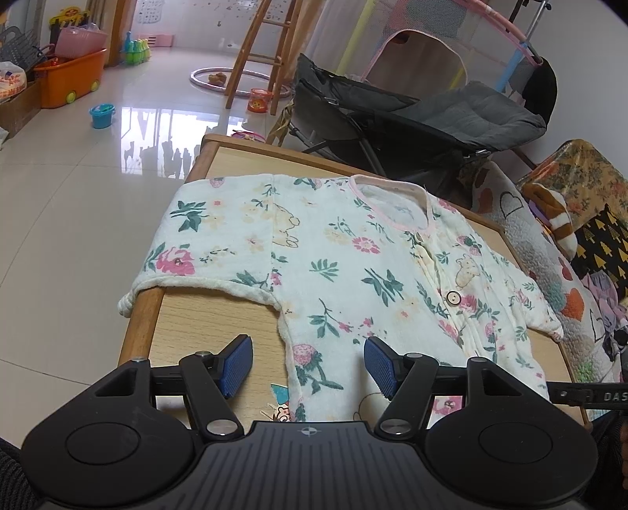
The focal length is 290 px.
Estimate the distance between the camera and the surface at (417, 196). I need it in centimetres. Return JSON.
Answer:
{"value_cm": 35.7}
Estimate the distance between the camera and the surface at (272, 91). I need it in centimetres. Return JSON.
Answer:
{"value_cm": 162.7}
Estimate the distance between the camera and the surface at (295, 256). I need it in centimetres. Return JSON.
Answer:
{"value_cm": 21.6}
